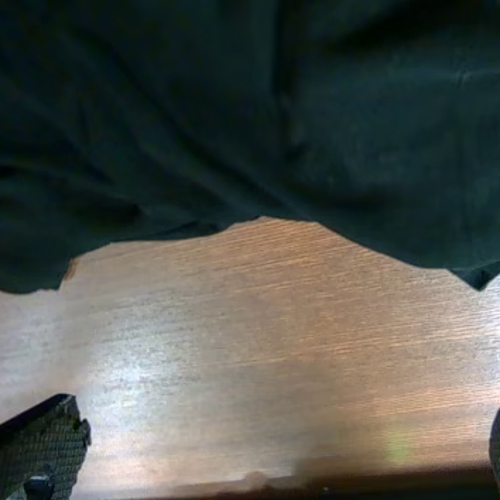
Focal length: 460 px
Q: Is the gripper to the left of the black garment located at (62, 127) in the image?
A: Nope
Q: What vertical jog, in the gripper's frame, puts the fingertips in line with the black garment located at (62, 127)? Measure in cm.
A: 2.5 up
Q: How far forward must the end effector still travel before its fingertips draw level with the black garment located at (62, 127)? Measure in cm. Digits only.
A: 21.2
